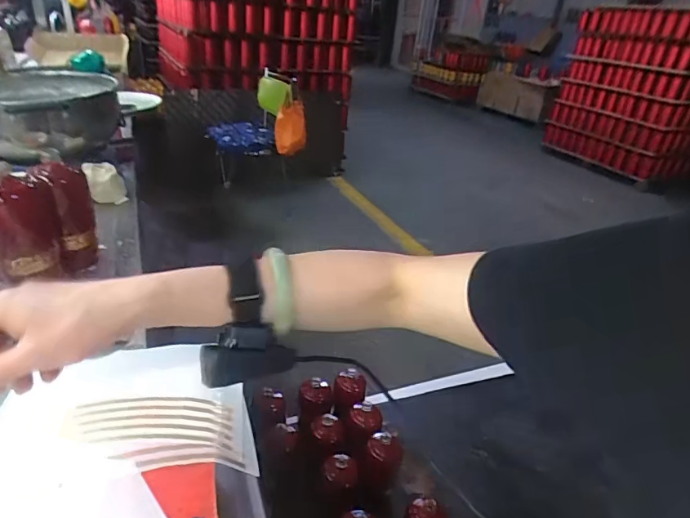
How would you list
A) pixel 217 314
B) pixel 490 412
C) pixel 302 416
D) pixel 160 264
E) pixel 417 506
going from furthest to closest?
1. pixel 160 264
2. pixel 490 412
3. pixel 302 416
4. pixel 417 506
5. pixel 217 314

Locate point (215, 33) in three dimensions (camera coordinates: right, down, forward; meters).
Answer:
(-0.650, -1.136, 2.288)

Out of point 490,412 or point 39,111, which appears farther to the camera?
point 490,412

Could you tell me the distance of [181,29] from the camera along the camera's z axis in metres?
2.29

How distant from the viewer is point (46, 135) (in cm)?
88.8

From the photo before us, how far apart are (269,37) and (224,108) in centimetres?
47.9

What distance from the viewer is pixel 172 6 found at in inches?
96.33

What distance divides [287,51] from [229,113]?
503 mm

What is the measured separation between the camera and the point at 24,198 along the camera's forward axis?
2.068 ft

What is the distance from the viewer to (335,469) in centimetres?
94.0

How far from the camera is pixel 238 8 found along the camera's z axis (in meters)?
2.08

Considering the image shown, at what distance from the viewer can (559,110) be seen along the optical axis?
1.034 feet

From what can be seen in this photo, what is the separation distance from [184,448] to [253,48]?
252.4 cm

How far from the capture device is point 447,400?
1359mm

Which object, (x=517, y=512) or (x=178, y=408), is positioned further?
(x=517, y=512)

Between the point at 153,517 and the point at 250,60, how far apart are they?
2561 millimetres

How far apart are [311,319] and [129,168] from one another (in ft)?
3.06

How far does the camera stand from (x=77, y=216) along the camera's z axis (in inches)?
28.09

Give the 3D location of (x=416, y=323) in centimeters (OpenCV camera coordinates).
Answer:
(5.8, 5.3, 37.6)

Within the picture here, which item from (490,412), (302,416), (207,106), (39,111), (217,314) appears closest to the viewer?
(217,314)

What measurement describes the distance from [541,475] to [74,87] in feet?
4.68

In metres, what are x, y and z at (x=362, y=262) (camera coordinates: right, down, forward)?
(0.014, 0.003, 0.383)

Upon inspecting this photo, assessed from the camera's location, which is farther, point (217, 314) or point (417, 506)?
point (417, 506)
